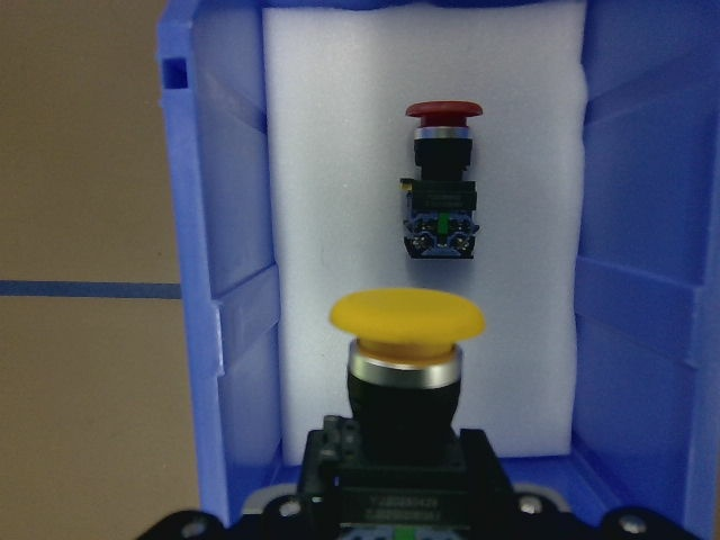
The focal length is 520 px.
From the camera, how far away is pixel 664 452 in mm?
211

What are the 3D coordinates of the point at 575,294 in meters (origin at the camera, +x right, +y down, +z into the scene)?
(0.119, 0.012, 0.292)

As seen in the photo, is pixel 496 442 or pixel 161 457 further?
pixel 161 457

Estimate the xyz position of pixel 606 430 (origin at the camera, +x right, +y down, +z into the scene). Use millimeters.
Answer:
(122, 79, 261)

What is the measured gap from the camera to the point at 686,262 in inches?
7.69

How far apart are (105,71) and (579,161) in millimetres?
282

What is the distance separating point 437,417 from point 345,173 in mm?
182

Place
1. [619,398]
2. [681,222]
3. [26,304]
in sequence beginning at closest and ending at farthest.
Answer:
[681,222] < [619,398] < [26,304]

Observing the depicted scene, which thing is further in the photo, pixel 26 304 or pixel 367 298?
pixel 26 304

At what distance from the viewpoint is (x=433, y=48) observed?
0.28 metres

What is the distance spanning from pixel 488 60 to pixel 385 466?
0.23 m

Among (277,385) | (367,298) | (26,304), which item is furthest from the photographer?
(26,304)

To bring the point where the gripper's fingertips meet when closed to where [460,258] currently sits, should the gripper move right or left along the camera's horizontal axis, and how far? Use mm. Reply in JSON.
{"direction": "right", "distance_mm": 37}

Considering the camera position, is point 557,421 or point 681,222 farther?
point 557,421

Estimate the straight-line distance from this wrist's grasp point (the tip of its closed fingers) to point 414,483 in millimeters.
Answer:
38

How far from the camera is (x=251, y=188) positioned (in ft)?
0.83

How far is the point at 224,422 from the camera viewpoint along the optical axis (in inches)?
8.06

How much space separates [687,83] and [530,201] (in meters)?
0.11

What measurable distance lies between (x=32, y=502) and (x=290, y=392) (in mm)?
207

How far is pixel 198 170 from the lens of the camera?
0.609ft

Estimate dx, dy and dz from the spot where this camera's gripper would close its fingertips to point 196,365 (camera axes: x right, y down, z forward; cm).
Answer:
(-7.5, -2.2, 3.6)

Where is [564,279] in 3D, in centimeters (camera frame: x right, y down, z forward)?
(11.3, 0.4, 29.3)

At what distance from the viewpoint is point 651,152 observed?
0.22m

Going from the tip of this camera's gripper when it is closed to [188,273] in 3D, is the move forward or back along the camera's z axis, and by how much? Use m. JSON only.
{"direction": "forward", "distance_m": 0.031}

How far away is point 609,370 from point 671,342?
5.9 centimetres

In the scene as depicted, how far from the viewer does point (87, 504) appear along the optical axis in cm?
35.2

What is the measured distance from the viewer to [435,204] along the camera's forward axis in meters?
0.26
